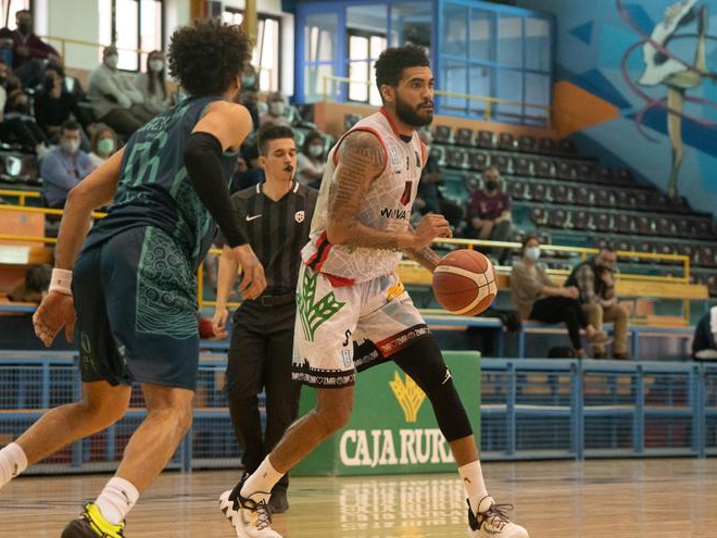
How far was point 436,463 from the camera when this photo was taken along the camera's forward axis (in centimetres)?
1268

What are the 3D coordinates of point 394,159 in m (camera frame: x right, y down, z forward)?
(0.16, -0.47, 6.26)

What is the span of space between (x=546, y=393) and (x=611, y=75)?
19.2m

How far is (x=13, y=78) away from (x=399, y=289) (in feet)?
44.4

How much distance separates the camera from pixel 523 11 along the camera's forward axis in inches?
1330

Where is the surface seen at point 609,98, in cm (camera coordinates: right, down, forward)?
(559, -379, 3272)

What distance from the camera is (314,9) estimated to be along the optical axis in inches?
1307

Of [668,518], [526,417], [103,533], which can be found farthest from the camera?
[526,417]

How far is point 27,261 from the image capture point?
1416 centimetres

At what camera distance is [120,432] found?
1184 cm

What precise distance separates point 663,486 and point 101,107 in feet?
35.6

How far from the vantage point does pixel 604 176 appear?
3172cm

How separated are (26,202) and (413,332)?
1229 cm

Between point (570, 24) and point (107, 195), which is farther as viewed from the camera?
point (570, 24)

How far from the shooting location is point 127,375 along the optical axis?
512 cm

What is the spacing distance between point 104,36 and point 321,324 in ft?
77.8

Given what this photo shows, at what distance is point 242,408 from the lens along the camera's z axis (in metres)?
8.07

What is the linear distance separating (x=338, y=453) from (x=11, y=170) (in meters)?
7.62

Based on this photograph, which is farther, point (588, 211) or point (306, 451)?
point (588, 211)

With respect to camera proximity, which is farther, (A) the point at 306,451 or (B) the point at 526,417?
(B) the point at 526,417

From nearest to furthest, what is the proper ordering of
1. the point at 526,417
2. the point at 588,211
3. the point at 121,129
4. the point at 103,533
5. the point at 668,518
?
the point at 103,533 < the point at 668,518 < the point at 526,417 < the point at 121,129 < the point at 588,211

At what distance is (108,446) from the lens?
11773 mm

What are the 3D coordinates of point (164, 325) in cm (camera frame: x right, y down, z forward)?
(-65, 19, 491)
